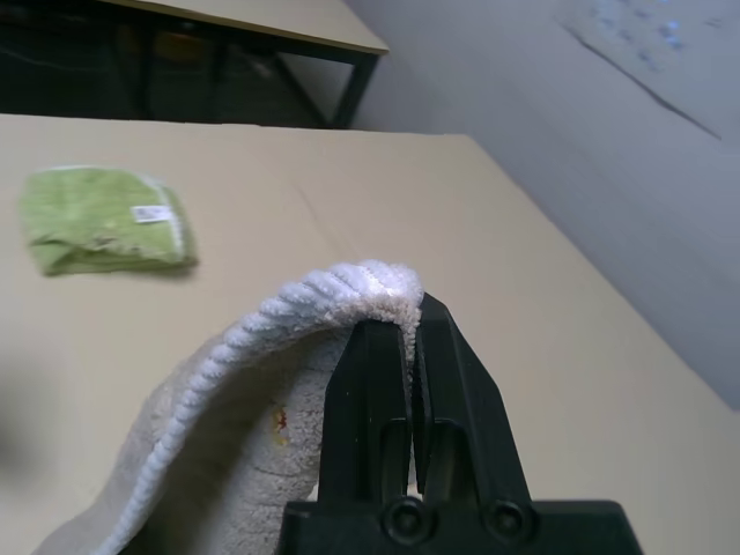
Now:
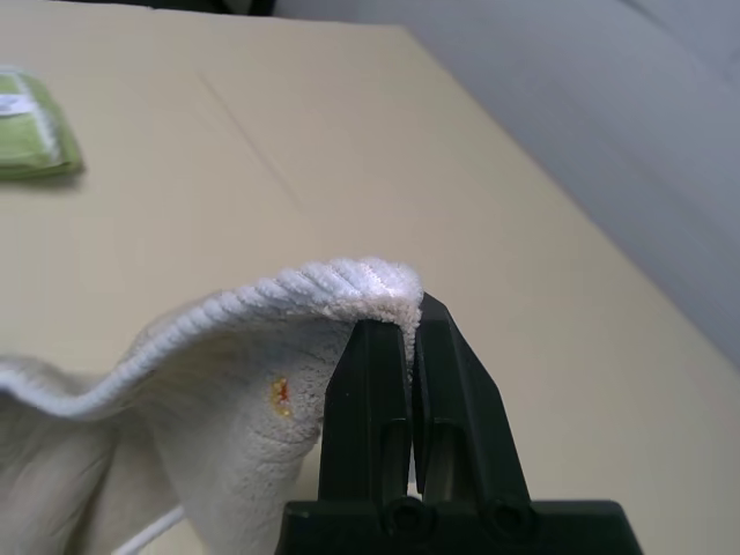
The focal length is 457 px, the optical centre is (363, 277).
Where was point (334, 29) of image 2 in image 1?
[410, 139]
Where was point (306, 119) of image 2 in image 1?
[382, 222]
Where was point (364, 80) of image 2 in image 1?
[435, 185]
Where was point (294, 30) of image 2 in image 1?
[375, 141]
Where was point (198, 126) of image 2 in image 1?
[290, 227]
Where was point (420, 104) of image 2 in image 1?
[485, 208]
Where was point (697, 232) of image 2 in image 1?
out of view
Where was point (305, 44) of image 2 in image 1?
[384, 153]
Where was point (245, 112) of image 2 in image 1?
[330, 215]
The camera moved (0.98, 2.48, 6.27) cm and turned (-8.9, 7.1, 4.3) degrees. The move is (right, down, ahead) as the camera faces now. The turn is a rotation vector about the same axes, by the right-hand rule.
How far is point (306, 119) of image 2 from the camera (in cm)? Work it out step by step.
Match in image 1: (382, 222)
Lens distortion: small
With the camera's turn undone = (382, 222) rotated by (8.9, -7.1, -4.3) degrees = (318, 149)
Disparity in y = 149 - 119 = 30 px
Pixels from centre = 149 - 277 = -128 px
Depth = (focal length * move down - pixels from centre * move ahead) / disparity = (457 * 2.48 - (-128) * 6.27) / 30 = (1133.36 - (-802.56)) / 30 = 1935.92 / 30 = 64.5 cm
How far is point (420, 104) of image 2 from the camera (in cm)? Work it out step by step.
Match in image 1: (485, 208)
Lens distortion: small
With the camera's turn undone = (485, 208) rotated by (8.9, -7.1, -4.3) degrees = (421, 129)
Disparity in y = 129 - 104 = 25 px
Pixels from centre = 129 - 277 = -148 px
Depth = (focal length * move down - pixels from centre * move ahead) / disparity = (457 * 2.48 - (-148) * 6.27) / 25 = (1133.36 - (-927.96)) / 25 = 2061.32 / 25 = 82.5 cm
